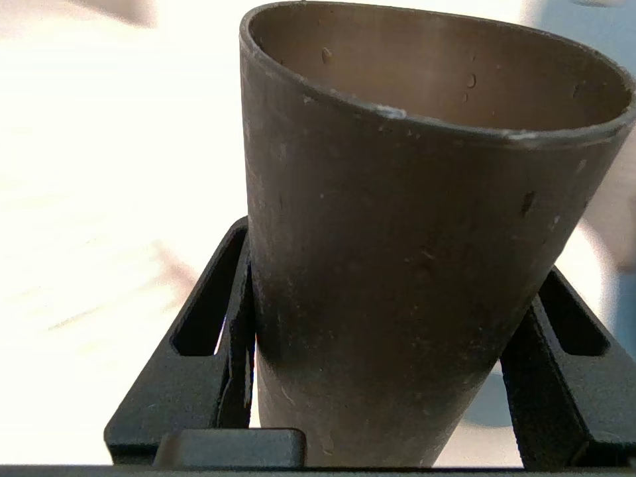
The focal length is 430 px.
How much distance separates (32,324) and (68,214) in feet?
0.385

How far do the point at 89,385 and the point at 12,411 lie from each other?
0.117 feet

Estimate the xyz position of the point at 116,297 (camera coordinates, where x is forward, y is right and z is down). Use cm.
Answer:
(29.3, -13.6, 4.0)

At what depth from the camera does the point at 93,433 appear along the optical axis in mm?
221

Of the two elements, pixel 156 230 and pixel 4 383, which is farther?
pixel 156 230

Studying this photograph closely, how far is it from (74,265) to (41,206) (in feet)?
0.286

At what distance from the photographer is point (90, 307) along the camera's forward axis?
0.284m

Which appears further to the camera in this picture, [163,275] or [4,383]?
[163,275]

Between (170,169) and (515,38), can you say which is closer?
(515,38)

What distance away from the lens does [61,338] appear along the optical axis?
0.263m

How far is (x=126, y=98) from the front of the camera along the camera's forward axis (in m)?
0.546

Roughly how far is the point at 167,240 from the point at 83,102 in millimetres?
292

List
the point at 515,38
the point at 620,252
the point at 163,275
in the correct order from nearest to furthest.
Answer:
the point at 515,38
the point at 163,275
the point at 620,252

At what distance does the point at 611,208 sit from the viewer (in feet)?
3.550

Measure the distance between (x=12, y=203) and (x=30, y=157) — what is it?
0.081 metres

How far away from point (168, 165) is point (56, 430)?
274 millimetres

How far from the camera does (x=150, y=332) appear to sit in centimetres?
27.5

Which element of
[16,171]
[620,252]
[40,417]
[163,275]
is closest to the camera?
[40,417]

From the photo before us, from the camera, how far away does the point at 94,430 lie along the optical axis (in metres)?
0.222

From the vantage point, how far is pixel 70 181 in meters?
0.393

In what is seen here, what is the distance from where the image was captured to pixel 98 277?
30.6 cm

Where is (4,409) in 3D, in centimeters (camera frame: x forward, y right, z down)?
(22.5, -16.4, 8.9)

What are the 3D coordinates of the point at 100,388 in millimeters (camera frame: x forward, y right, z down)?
(241, -122, 84)
